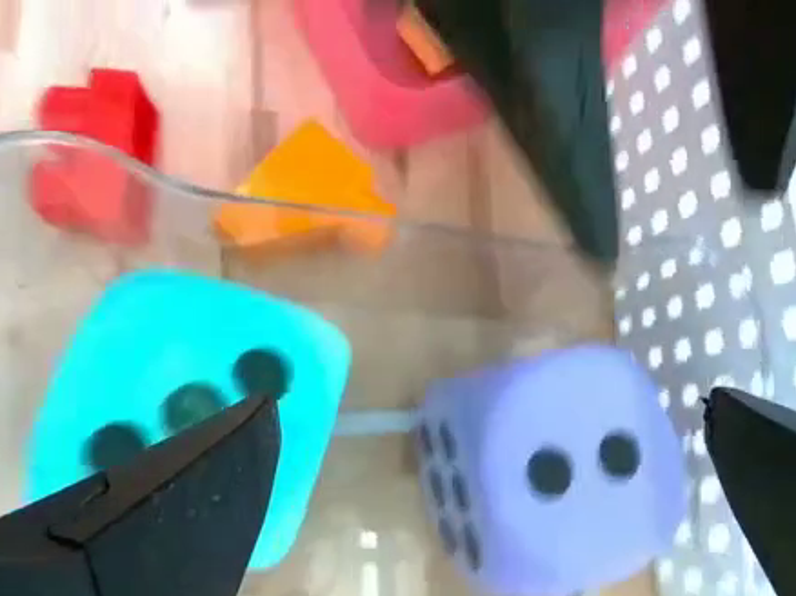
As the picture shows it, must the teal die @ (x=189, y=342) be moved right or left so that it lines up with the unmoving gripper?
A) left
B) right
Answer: B
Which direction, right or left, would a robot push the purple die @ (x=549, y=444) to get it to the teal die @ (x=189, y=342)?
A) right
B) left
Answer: B
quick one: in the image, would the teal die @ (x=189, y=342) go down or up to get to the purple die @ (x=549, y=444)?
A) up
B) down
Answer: B
